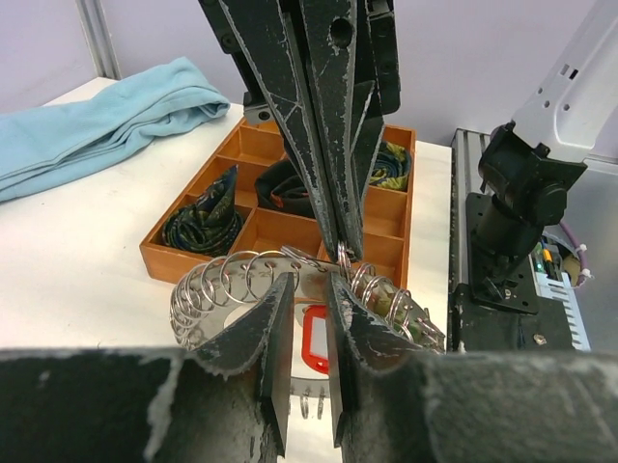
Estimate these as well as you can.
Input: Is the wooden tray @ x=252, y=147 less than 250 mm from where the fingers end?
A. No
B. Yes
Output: A
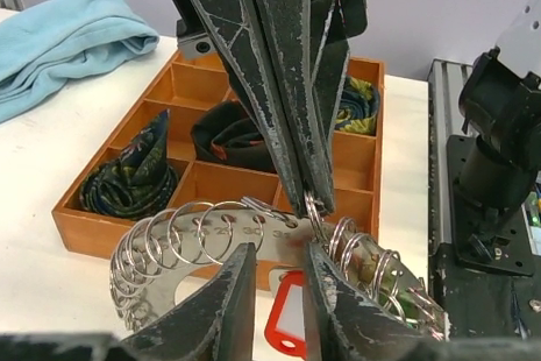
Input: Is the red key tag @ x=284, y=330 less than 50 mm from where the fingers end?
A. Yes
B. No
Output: A
